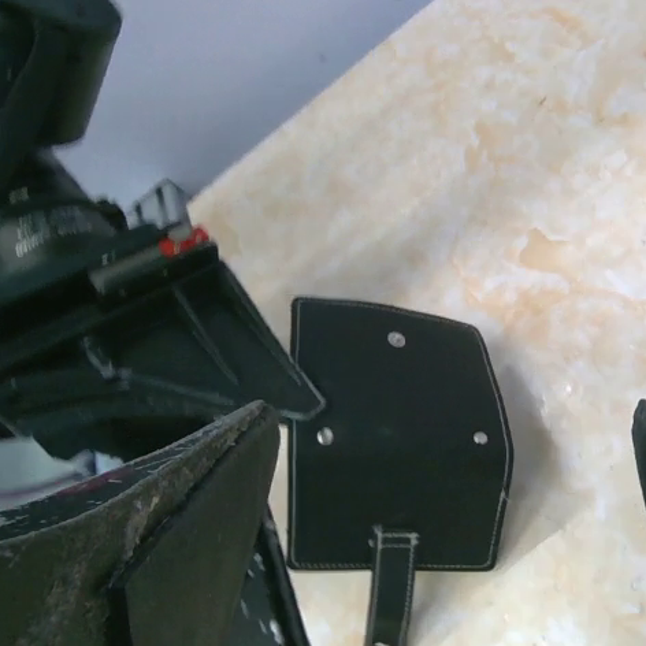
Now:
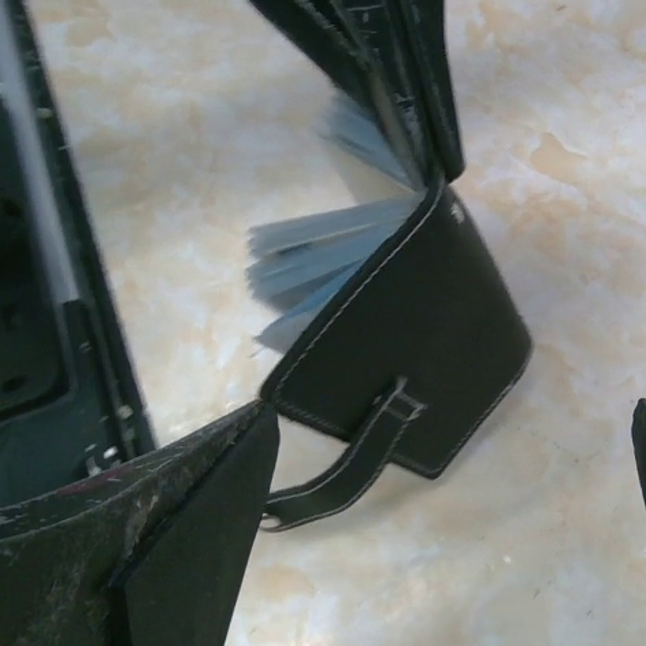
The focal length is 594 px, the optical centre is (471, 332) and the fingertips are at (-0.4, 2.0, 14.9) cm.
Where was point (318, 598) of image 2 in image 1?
out of view
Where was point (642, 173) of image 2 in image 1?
[618, 241]
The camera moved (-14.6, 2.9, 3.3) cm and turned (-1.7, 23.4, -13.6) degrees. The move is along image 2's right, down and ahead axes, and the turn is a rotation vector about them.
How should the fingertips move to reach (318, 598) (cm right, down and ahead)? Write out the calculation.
Match in image 1: out of view, so can't triangulate
Estimated depth: about 23.3 cm
Right of the camera = (x - centre x) * depth / focal length = (318 - 471) * 23.3 / 594 = -6.0 cm
Down from the camera = (y - centre y) * depth / focal length = (598 - 332) * 23.3 / 594 = 10.4 cm
From the fingertips = (right, down, depth) - fingertips = (-6.0, 10.4, 23.3) - (-0.4, 2.0, 14.9) = (-5.6, 8.4, 8.4) cm
If I closed now, would that point be between the fingertips? no
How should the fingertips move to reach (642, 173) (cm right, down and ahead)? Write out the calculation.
Match in image 1: (618, 241)
Lens distortion: small
Without the rotation = (618, 241) rotated by (1.7, -23.4, 13.6) degrees = (393, 233)
Parallax in x = 393 - 642 = -249 px
Pixels from centre = 393 - 471 = -78 px
Depth = (focal length * move right - pixels from centre * move ahead) / parallax = (594 * (-14.6) - (-78) * 3.3) / (-249) = (-8672.4 - (-257.4)) / (-249) = -8415 / (-249) = 33.8 cm
Right of the camera = (x - centre x) * depth / focal length = (642 - 471) * 33.8 / 594 = 9.7 cm
Down from the camera = (y - centre y) * depth / focal length = (173 - 332) * 33.8 / 594 = -9.0 cm
From the fingertips = (right, down, depth) - fingertips = (9.7, -9.0, 33.8) - (-0.4, 2.0, 14.9) = (10.1, -11.0, 18.9) cm
If I closed now, would that point be between the fingertips? no
